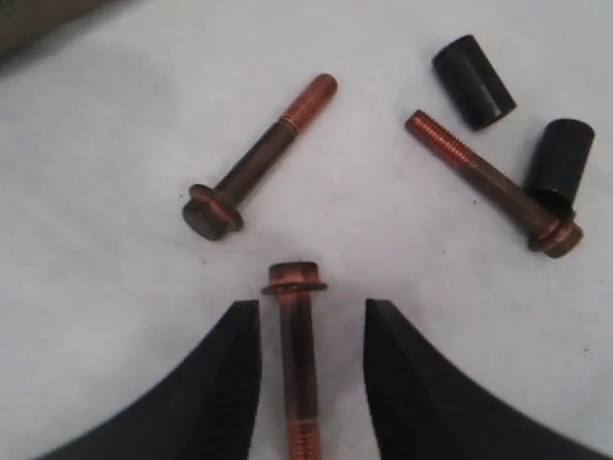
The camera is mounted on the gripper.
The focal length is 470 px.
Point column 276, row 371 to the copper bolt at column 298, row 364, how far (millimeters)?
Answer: 12 millimeters
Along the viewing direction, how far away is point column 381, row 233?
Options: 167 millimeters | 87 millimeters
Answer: 167 millimeters
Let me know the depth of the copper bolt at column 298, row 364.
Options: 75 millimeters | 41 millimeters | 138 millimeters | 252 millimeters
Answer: 138 millimeters
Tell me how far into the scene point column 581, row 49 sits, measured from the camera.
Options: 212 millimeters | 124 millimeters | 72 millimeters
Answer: 212 millimeters
